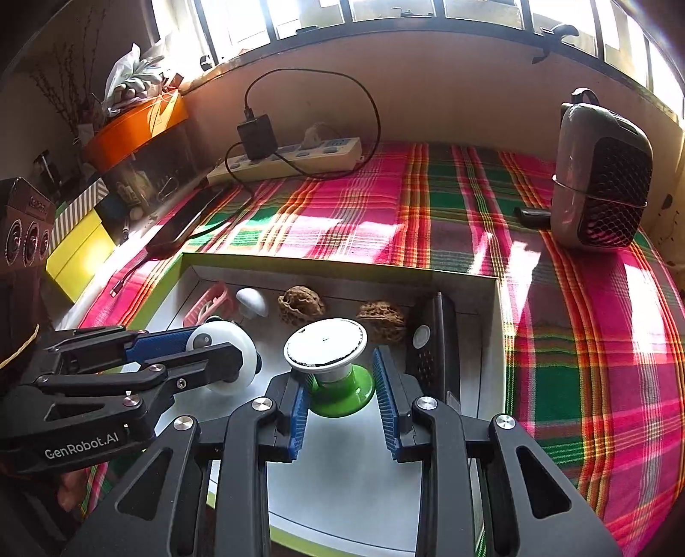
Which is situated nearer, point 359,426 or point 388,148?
point 359,426

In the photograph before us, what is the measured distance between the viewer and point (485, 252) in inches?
7.41

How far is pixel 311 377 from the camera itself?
10.4 centimetres

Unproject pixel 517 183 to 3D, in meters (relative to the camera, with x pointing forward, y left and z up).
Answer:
(0.254, -0.220, 0.130)

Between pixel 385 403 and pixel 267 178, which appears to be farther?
pixel 267 178

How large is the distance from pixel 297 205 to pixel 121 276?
27.2 cm

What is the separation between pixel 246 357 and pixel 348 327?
67 millimetres

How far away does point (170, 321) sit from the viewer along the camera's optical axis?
19.3 centimetres

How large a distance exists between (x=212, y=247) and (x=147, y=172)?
33.3 cm

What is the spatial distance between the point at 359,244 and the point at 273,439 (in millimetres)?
174

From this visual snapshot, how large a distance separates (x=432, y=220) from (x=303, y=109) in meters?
0.332

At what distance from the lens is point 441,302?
13.0 centimetres

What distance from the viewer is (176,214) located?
0.332m

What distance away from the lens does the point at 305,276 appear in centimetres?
17.3

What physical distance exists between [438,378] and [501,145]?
0.408 m

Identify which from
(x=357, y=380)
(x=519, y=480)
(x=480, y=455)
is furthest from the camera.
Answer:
(x=357, y=380)

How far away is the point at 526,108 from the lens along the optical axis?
9.97 inches

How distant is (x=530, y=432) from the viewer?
98 millimetres

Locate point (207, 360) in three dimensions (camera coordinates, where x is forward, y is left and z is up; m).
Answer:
(0.114, 0.065, -0.035)

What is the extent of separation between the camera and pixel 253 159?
36.9 cm

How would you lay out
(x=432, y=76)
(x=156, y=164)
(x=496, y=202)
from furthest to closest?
(x=156, y=164), (x=432, y=76), (x=496, y=202)

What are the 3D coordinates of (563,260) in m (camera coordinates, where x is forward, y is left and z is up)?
(0.166, -0.193, 0.024)

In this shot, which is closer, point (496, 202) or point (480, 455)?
point (480, 455)
